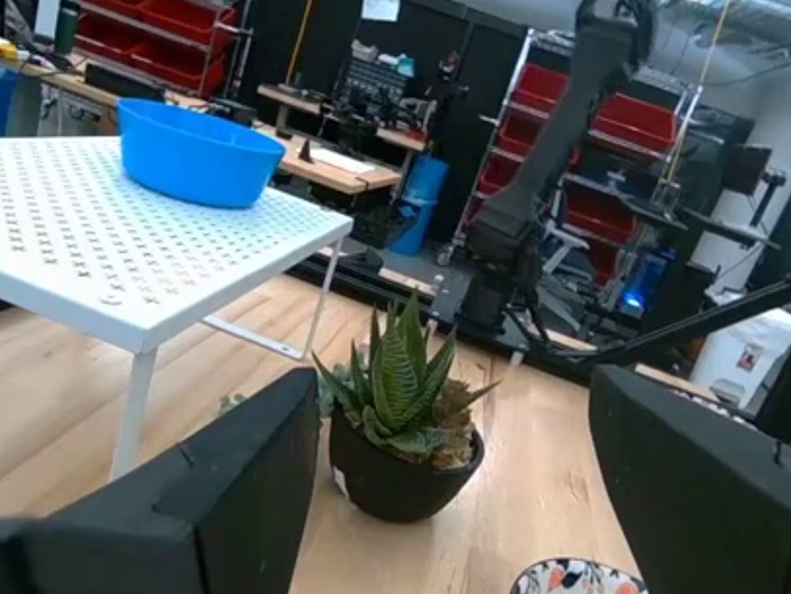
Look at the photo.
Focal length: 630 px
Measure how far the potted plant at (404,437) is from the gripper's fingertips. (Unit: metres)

about 0.258 m

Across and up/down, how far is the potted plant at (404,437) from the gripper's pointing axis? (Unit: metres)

0.010 m left and 0.146 m down

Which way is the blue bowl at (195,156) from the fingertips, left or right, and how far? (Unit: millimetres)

147 mm left

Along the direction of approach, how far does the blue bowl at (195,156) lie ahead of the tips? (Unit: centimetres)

about 32.1 cm

